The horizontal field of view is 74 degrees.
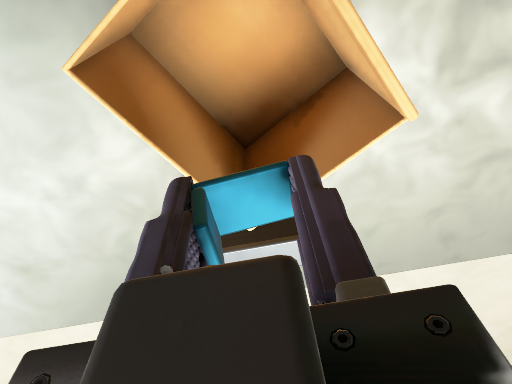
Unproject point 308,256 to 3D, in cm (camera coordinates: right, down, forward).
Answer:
(1.5, 1.9, 9.9)

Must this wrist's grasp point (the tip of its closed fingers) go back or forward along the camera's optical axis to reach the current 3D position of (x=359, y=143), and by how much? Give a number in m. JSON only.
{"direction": "forward", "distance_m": 0.044}

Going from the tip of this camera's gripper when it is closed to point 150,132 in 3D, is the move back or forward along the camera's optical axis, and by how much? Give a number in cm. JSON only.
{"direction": "forward", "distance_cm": 3.5}

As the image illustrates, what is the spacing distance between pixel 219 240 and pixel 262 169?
3.7 cm

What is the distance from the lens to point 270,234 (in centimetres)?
25.8

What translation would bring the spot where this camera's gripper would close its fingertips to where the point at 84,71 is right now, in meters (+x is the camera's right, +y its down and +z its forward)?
(-0.084, -0.062, 0.018)

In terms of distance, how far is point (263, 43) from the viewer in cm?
27.3

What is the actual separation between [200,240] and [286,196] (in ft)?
0.16

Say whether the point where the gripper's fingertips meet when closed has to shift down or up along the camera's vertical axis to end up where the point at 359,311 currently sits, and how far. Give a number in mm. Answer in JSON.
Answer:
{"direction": "down", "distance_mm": 24}

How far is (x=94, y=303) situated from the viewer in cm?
43.4

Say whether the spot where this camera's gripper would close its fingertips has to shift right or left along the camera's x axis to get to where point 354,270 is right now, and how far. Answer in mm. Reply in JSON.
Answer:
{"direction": "right", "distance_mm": 31}

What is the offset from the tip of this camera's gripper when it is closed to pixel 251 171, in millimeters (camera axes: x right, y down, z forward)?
(3, -9, -12)

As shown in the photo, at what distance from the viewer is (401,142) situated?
0.33m

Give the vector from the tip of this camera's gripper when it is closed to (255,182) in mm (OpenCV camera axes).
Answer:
(5, -4, -9)

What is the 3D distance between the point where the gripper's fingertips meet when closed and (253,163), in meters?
0.13

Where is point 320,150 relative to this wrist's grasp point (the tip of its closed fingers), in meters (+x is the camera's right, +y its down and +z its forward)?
(0.048, -0.028, 0.070)

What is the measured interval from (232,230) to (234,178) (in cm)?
2.9

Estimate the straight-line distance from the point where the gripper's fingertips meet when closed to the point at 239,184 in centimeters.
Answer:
1.1

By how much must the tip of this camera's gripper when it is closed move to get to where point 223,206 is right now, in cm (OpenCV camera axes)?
(-1.0, 0.7, -0.5)

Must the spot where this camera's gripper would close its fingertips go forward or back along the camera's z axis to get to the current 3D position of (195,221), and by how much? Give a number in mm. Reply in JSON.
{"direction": "back", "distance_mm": 32}
